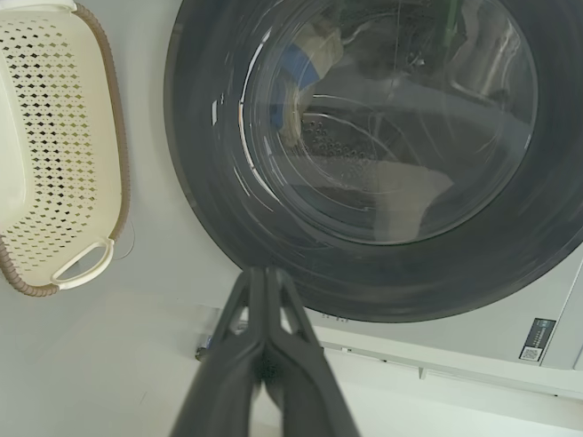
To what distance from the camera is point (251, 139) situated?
1.796 ft

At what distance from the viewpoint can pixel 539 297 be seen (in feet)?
1.790

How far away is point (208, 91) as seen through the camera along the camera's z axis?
505 mm

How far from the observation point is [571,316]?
553mm

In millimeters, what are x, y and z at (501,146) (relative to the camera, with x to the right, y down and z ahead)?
(230, -78, 491)

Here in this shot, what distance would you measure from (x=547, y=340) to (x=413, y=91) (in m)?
0.365

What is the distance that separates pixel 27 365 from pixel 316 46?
0.639m

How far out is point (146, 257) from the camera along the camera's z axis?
60.8 cm

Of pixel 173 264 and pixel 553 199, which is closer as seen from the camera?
pixel 553 199

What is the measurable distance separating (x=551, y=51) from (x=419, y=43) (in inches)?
5.16

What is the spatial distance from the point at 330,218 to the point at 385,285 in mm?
113

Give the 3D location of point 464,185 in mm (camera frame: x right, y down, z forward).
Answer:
(202, -38, 523)

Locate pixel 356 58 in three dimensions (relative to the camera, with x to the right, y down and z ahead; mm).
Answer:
(74, -182, 508)

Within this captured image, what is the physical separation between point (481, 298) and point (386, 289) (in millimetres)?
110

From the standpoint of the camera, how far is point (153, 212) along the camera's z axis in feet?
1.912

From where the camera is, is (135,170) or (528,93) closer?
(528,93)

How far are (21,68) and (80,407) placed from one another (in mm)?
634

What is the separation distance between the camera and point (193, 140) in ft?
1.690

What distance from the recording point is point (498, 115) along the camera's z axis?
48.8 centimetres

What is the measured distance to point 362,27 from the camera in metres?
0.500
